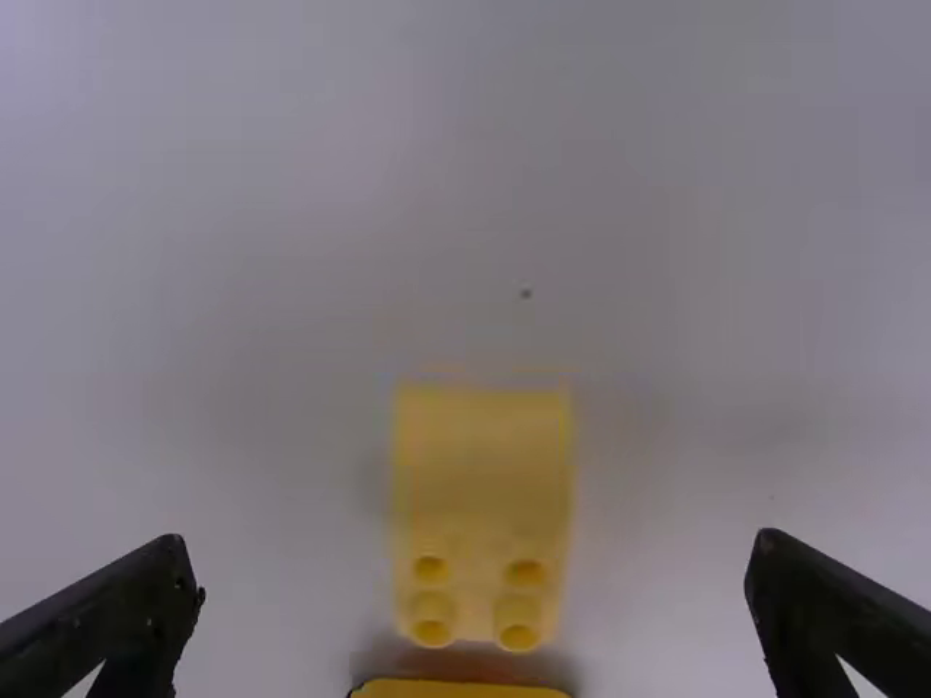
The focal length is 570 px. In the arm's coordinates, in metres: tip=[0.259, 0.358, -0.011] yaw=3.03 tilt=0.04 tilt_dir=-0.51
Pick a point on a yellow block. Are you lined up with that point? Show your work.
Yellow block: pixel (483, 457)
Where the gripper would land: (472, 551)
Offset right in the picture ≈ 0.002 m
Offset up in the picture ≈ 0.016 m
Picture right, in the arm's axes = (cos(yaw), sin(yaw)) = (cos(3.03), sin(3.03)) = (-0.994, 0.111)
Picture up, in the arm's axes = (-sin(yaw), cos(yaw)) = (-0.111, -0.994)
Move = offset right * picture right + offset up * picture up = 0.002 * (-0.994, 0.111) + 0.016 * (-0.111, -0.994) = (-0.004, -0.016) m
New position = tip + move = (0.259, 0.358) + (-0.004, -0.016) = (0.255, 0.342) m
Distance to move = sqrt((-0.004)^2 + (-0.016)^2) = 0.016 m
Lined up (within 0.02 m)? 0.016 < 0.02, so yes
